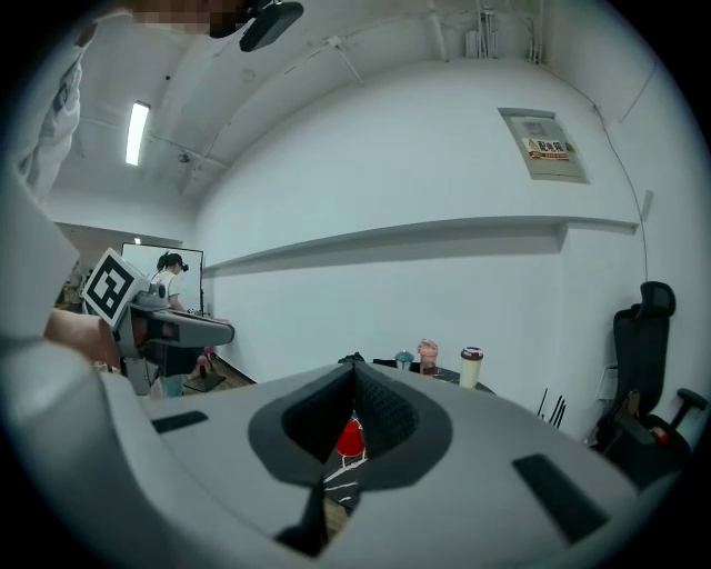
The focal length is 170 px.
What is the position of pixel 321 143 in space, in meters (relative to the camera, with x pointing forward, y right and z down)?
(1.108, -0.259, -1.099)

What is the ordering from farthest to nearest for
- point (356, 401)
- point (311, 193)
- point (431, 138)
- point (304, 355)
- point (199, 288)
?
1. point (199, 288)
2. point (304, 355)
3. point (311, 193)
4. point (431, 138)
5. point (356, 401)

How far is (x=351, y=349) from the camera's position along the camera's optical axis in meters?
1.083

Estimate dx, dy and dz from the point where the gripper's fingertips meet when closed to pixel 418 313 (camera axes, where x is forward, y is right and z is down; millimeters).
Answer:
(800, 374, 136)

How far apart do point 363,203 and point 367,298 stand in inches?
22.60

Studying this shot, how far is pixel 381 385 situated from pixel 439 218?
842 millimetres

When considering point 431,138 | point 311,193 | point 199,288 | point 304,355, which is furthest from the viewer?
point 199,288

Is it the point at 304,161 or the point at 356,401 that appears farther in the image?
the point at 304,161

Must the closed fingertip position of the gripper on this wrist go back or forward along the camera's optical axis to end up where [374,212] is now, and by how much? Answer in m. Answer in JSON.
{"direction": "forward", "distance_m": 0.774}

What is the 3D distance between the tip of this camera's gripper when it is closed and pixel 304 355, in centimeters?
134.1

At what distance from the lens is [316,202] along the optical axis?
1078 millimetres

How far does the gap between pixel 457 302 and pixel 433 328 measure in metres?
0.190

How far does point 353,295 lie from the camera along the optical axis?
3.595 ft

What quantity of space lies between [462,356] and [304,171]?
1544 mm

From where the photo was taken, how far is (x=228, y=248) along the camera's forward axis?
66.14 inches

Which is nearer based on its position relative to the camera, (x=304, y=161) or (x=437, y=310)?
(x=437, y=310)

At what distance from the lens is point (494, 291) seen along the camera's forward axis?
72.6cm

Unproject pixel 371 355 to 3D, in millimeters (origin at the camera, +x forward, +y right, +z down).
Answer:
(1015, 113, 476)

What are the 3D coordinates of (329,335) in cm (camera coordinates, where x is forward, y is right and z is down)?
(116.8, -17.7, 39.2)

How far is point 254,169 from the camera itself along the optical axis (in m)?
1.567

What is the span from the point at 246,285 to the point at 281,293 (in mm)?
657

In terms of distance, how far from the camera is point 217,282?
2.143 meters

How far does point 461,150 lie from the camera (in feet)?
2.195

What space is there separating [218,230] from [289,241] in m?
1.640

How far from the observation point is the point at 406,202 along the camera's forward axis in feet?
2.638

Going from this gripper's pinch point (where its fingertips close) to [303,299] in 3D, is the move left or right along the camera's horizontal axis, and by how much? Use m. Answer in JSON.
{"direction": "left", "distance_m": 0.391}
